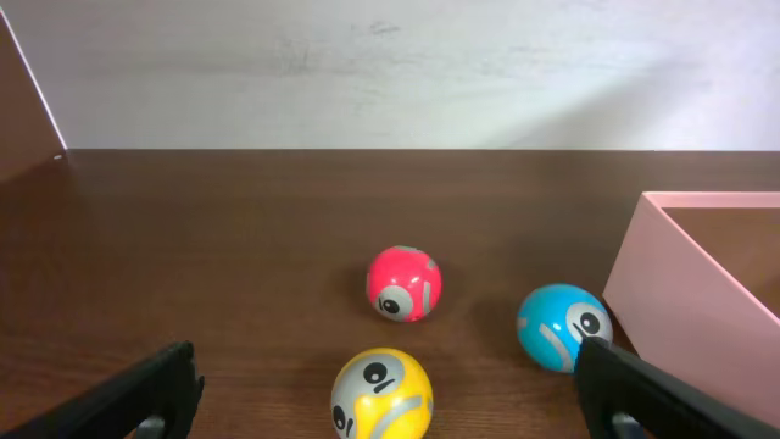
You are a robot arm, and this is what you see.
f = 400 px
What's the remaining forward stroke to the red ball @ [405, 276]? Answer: approximately 6.8 in
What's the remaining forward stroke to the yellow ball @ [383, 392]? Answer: approximately 2.9 in
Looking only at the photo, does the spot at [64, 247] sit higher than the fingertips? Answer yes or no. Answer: yes
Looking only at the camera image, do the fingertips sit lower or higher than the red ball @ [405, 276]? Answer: lower
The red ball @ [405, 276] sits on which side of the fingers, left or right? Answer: right
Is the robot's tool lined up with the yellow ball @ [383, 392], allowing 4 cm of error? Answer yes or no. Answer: no
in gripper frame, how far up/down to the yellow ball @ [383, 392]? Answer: down: 3.8 in
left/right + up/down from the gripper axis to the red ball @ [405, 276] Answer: right: 0.4 in, then down: 3.6 in
